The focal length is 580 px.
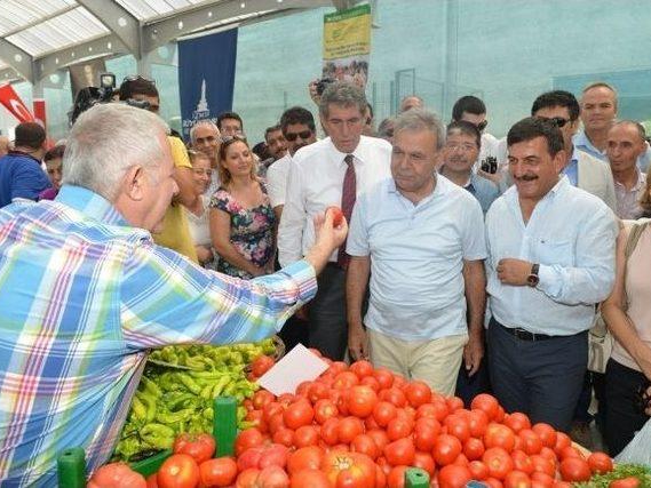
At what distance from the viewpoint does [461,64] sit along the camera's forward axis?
741cm

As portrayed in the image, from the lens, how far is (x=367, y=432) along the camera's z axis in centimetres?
170

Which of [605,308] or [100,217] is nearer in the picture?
[100,217]

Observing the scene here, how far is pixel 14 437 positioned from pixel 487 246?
210 centimetres

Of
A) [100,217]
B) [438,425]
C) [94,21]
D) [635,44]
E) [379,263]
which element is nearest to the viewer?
[100,217]

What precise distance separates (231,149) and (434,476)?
2682mm

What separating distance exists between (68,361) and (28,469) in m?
0.32

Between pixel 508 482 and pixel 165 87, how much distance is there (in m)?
13.5

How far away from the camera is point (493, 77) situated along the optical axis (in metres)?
7.00

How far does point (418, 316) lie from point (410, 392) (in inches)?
31.5

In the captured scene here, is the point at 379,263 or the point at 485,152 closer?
the point at 379,263

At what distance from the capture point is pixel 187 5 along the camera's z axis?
11.0 metres

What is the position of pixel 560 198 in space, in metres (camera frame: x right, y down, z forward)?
(1.01, -0.20, 2.49)

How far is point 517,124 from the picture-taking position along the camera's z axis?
8.23ft

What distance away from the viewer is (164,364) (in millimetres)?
2070

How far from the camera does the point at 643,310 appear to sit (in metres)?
2.38

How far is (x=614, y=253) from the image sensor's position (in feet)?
8.05

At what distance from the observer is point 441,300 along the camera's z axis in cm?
267

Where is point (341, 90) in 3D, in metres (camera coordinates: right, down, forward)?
(0.09, -0.88, 3.33)

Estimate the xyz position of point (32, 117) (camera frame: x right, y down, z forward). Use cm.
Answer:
(-444, -193, 893)

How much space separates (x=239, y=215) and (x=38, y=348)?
96.8 inches

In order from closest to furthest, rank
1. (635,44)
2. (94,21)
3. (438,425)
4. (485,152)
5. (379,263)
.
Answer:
(438,425), (379,263), (485,152), (635,44), (94,21)

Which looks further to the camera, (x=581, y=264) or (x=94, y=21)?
(x=94, y=21)
